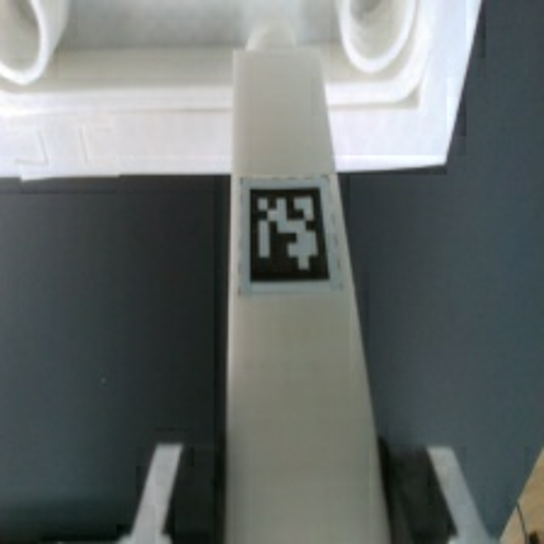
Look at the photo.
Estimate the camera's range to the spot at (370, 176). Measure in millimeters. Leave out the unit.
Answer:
242
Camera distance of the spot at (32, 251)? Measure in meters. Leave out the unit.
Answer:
0.258
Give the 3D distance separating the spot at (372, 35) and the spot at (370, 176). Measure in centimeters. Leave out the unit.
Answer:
6.5
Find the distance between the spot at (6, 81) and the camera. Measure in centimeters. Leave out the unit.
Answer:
18.2
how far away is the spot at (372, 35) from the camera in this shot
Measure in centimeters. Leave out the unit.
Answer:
18.7
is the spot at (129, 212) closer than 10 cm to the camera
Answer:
no
